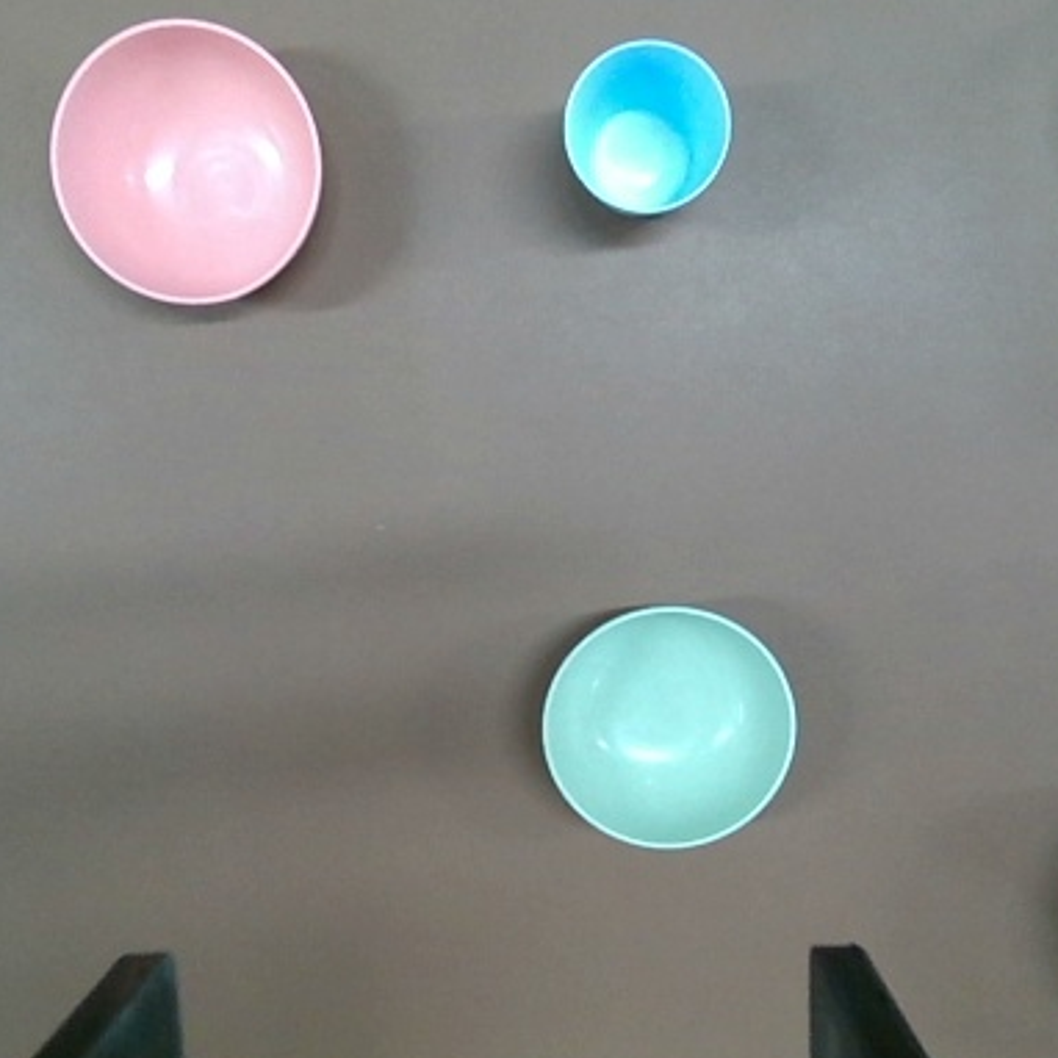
Of the green bowl seen at <668, 707> and the blue bowl seen at <646, 117>, the more compact one in real life is the blue bowl.
Relative to the green bowl seen at <668, 707>, the blue bowl seen at <646, 117> is, in the camera's directions, 2 cm to the left, 32 cm up and 5 cm back.
